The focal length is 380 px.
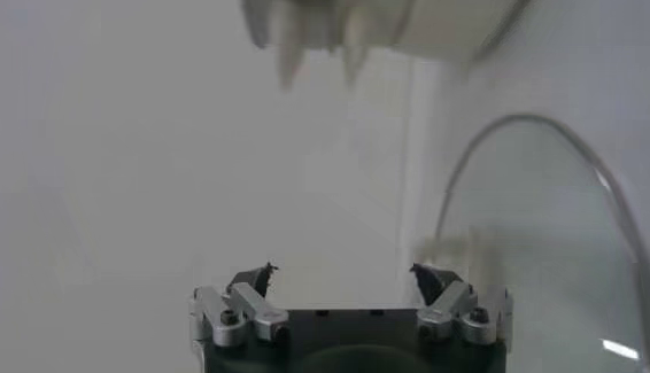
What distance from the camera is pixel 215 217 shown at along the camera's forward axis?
63.4cm

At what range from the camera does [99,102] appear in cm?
61.0

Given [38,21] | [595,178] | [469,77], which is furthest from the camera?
[38,21]

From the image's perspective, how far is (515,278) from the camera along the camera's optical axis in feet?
0.883

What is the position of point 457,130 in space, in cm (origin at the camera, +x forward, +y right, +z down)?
(38.8, 13.6, -5.8)

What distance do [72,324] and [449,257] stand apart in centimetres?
60.4

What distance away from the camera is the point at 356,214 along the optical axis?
64.1 cm

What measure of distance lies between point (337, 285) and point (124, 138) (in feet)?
1.406

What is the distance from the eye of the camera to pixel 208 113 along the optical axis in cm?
62.0

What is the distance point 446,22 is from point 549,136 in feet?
0.365

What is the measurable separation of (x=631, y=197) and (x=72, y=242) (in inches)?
27.94

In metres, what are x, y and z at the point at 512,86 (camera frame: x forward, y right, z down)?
(0.290, 0.145, -0.077)

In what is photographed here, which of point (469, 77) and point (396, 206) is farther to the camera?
point (396, 206)

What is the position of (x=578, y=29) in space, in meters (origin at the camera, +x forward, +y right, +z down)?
(0.223, 0.151, -0.094)

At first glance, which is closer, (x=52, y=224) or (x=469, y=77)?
(x=469, y=77)

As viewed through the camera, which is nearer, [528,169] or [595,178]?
[595,178]

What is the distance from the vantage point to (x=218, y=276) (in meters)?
0.634

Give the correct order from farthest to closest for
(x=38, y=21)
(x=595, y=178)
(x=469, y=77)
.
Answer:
1. (x=38, y=21)
2. (x=469, y=77)
3. (x=595, y=178)

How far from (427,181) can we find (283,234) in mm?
274

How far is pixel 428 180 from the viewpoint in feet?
1.517

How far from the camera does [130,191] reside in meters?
0.620

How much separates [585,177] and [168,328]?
0.635 meters

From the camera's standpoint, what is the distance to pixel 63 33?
1.962 feet
